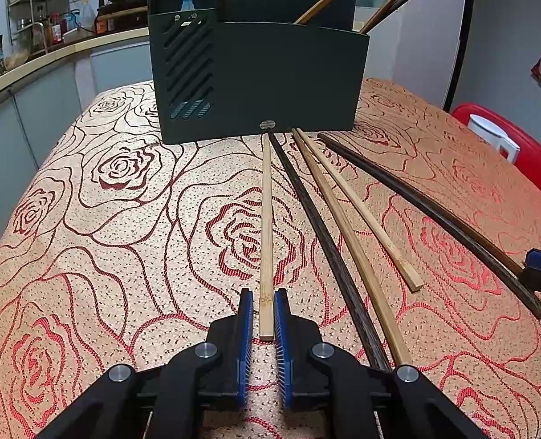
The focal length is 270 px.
Q: How far apart, point to point, are the surface at x=414, y=291 and the surface at x=133, y=142? Round it. Reply in plain English.
A: Around 27 centimetres, point to point.
Q: In this picture, how far from the camera is the surface at x=487, y=307? Round it. Reply in plain English.
A: It's about 13 centimetres away.
Q: Which of the two, the surface at x=414, y=291 or the surface at x=179, y=152, is further from the camera? Reply in plain English.
A: The surface at x=179, y=152 is deeper.
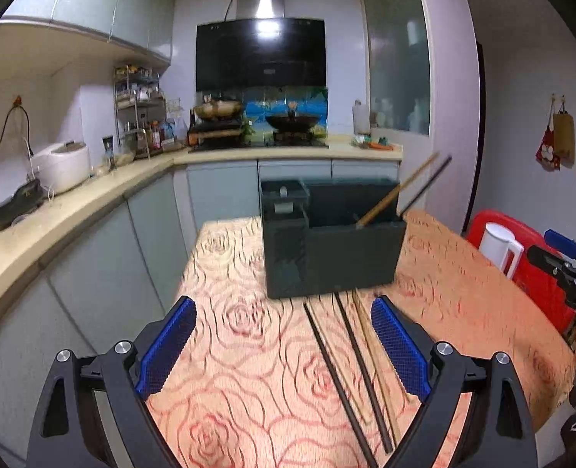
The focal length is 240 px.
Q: How far apart, point to point, are the surface at x=165, y=95 and the surface at x=429, y=173? Round it. Reply in plain English.
A: Around 172 centimetres, point to point.
Q: In this picture, how far from the camera is the surface at x=223, y=432? Round it. Reply in plain English.
A: It's about 16 centimetres away.
Q: Which of the two, the surface at x=429, y=173 or the surface at x=149, y=77, is further from the camera? Reply in plain English.
A: The surface at x=149, y=77 is deeper.
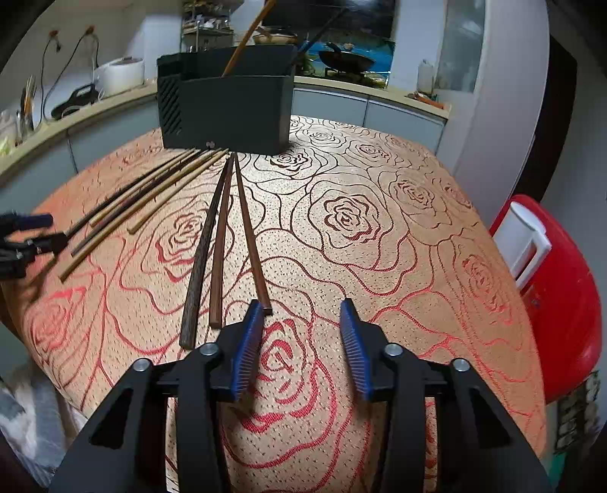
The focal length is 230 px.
Q: How far apart, point to point, are the surface at x=480, y=154 and the surface at x=464, y=339? Round it. Reply in plain English.
A: Around 87 centimetres, point to point.
Q: In this picture, how far from the camera is the surface at x=484, y=159? Round it. Reply in plain English.
A: It's about 64 centimetres away.
Q: Which of the two, the surface at x=464, y=339 or the surface at x=480, y=154, is further from the camera? Reply in plain English.
A: The surface at x=480, y=154 is deeper.
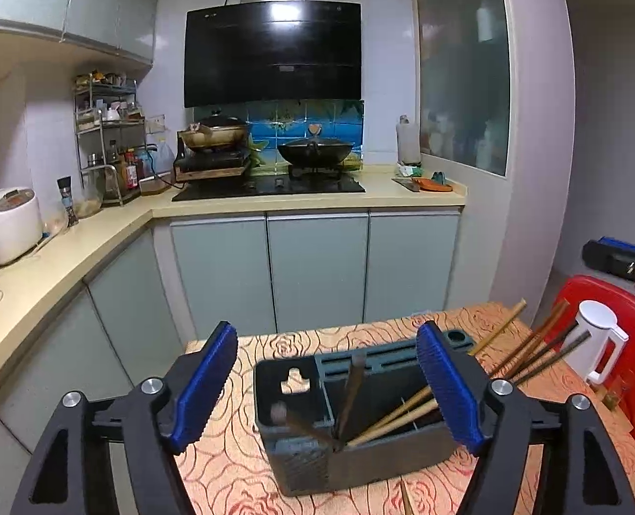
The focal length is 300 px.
Q: How far apart, point to point, are the surface at x=361, y=80 and the surface at x=434, y=290? Round it. Reply in plain English.
A: Around 102 centimetres, point to point.
Q: In this picture, how far from the camera is the surface at x=434, y=290? Round it. Reply in plain English.
A: It's about 123 centimetres away.
Q: Which of the two, the surface at x=244, y=282 or the surface at x=106, y=358, is further from the camera? Reply in plain English.
A: The surface at x=244, y=282 is deeper.
